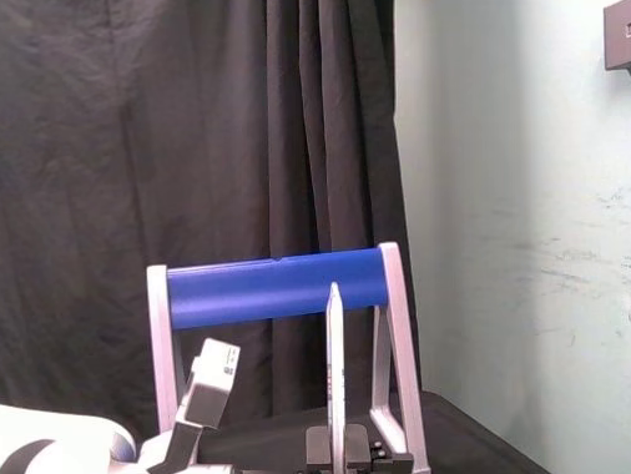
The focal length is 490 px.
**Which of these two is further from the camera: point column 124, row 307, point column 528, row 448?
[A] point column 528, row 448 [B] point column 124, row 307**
B

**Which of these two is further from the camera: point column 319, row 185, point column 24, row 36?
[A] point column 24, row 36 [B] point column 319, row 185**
A

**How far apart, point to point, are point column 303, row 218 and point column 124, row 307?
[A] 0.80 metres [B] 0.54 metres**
B

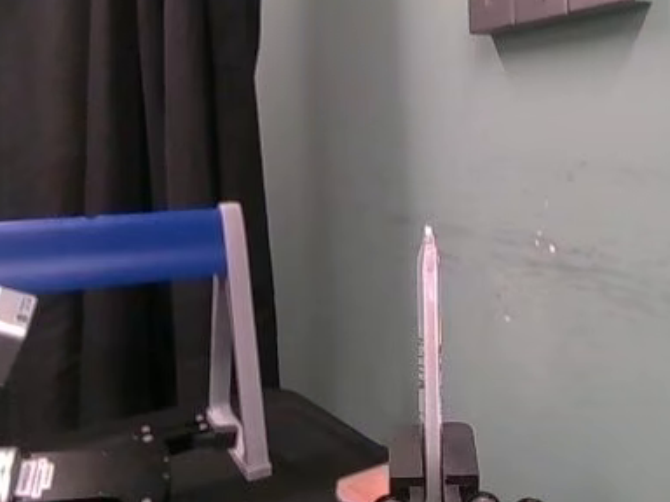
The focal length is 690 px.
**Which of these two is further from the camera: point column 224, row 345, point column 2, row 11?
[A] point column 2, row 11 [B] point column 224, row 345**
A

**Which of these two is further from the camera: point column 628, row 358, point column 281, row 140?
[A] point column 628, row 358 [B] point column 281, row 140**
B

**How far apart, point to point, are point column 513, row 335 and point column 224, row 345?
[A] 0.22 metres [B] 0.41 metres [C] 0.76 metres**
B

